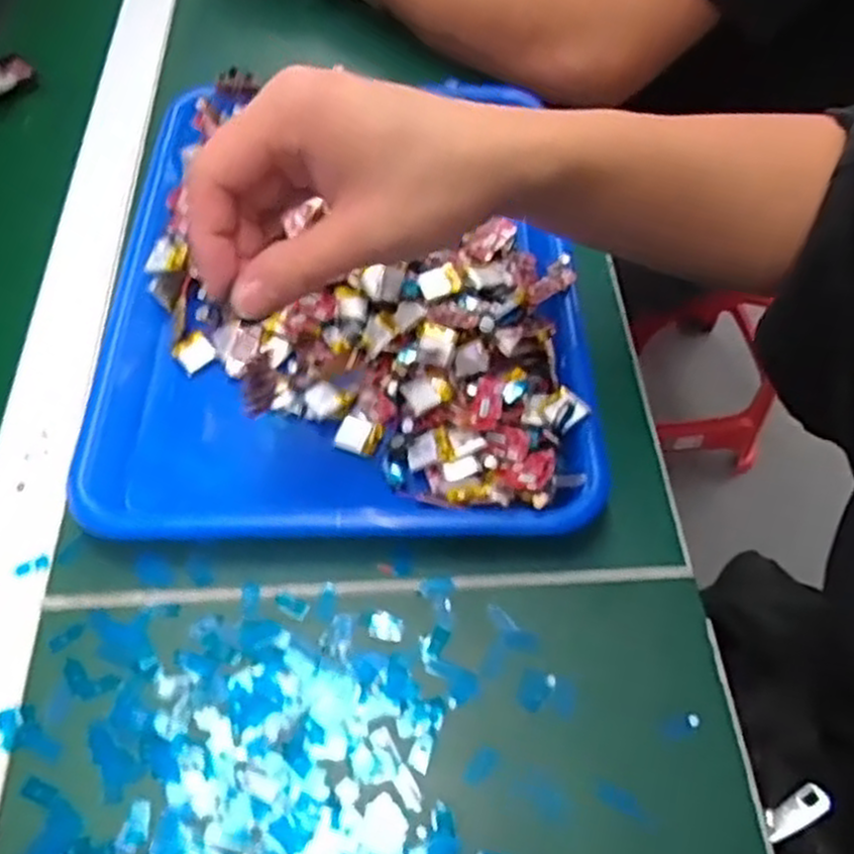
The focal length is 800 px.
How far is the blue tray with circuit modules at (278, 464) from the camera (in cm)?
45.1
